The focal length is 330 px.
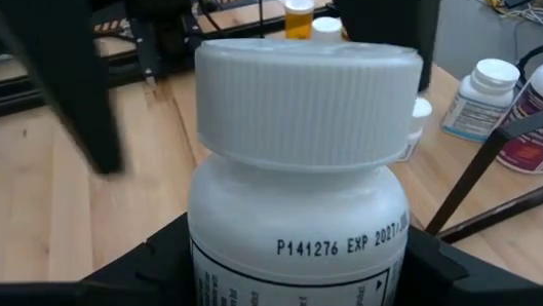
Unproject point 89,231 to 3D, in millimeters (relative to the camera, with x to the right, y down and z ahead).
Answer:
(-207, 90, 366)

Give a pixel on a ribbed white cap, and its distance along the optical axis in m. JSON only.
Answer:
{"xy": [307, 96], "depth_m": 0.054}

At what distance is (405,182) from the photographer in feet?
1.173

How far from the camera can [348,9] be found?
0.095 metres

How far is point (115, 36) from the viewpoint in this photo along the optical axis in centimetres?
64.2

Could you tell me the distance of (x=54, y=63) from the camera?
1.68 inches

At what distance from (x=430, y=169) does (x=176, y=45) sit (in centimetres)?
42.3

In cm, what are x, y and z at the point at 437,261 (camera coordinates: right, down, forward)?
(3.3, 2.1, 6.7)

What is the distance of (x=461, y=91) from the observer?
36.6cm

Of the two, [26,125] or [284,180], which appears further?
[26,125]

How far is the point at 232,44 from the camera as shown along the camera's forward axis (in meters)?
0.062

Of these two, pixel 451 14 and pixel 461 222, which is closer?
pixel 461 222

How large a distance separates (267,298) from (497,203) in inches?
13.95

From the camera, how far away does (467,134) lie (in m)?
0.388

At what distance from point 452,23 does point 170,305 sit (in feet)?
9.138

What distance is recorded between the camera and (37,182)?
0.412m

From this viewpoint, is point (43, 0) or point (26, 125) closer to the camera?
point (43, 0)

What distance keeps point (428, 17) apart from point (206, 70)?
54 millimetres
